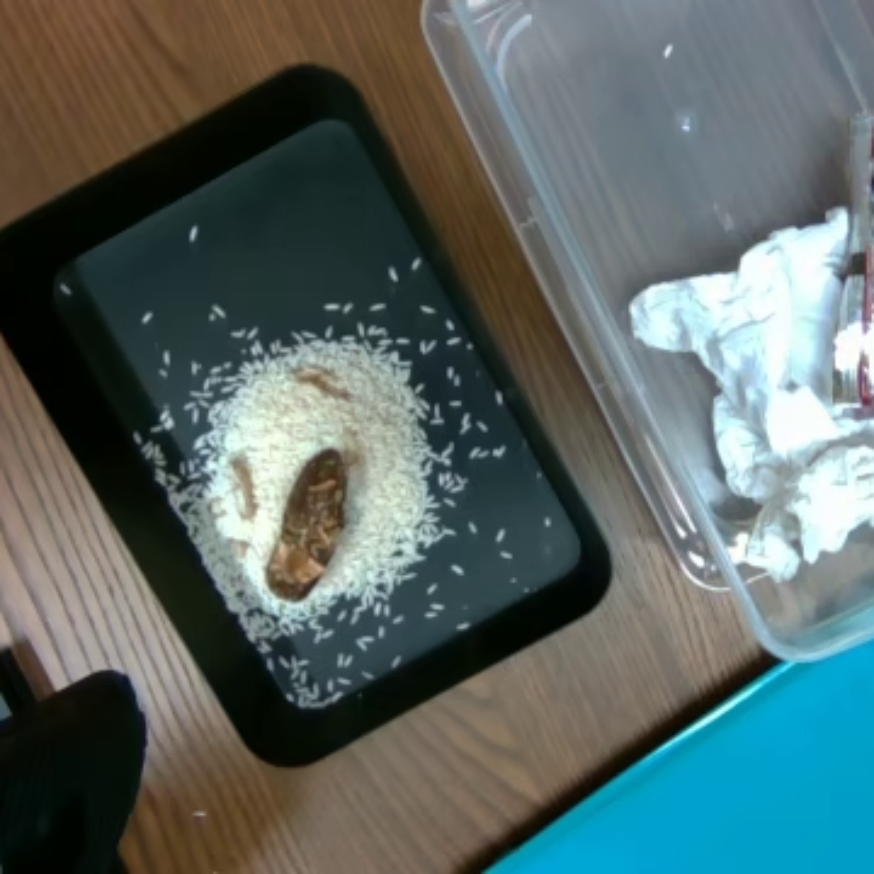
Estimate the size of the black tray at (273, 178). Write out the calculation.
Physical span ≈ 28.2 cm
Edge pixels: (144, 150), (444, 689)
Span in pixels = √((444 - 144)² + (689 - 150)²) = 617 px
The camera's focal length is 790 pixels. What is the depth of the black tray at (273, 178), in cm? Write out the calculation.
Depth = focal length · physical span / span in pixels = 790 · 28.2 / 617 = 36.1 cm
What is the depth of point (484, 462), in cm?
38.3
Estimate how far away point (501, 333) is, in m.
0.380
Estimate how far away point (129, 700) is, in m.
0.095
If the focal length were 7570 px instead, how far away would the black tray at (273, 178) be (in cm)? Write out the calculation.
Depth = focal length · physical span / span in pixels = 7570 · 28.2 / 617 = 346.0 cm
